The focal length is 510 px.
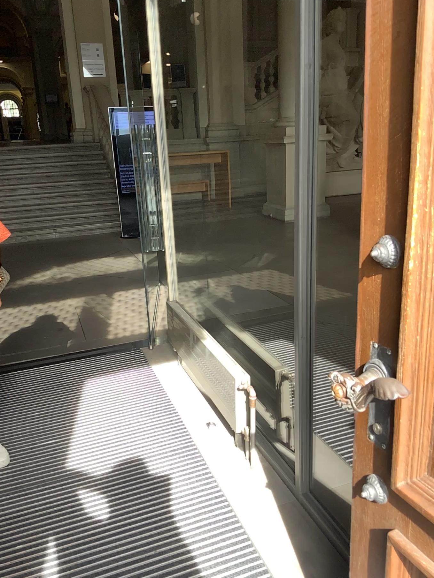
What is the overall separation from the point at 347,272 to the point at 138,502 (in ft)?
11.2

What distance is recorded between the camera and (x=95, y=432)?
8.57 ft

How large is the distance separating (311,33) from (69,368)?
102 inches

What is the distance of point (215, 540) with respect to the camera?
6.19 feet

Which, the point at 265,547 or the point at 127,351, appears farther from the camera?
the point at 127,351

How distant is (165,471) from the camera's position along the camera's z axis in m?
2.29

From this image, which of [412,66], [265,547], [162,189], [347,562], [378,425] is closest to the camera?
[412,66]

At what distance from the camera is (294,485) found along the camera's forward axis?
2046 millimetres

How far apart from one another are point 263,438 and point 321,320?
168cm

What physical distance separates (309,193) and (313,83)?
35 cm

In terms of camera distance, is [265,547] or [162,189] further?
[162,189]

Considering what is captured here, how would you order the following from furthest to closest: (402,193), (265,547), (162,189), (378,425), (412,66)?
(162,189) → (265,547) → (378,425) → (402,193) → (412,66)

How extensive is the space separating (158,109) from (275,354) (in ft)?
5.69

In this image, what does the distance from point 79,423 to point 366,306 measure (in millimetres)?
2075

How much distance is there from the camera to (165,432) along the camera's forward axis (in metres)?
2.58

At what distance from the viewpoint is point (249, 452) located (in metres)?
2.37

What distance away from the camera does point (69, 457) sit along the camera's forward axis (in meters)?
2.42

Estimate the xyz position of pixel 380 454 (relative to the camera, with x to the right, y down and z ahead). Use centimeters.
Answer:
(35, 35, 108)

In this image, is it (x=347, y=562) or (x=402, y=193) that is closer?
(x=402, y=193)

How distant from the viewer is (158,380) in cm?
315

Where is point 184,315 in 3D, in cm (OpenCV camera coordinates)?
(-19, 16, 300)

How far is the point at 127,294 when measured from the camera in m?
4.80

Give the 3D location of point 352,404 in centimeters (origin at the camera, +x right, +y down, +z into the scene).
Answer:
(26, 23, 99)
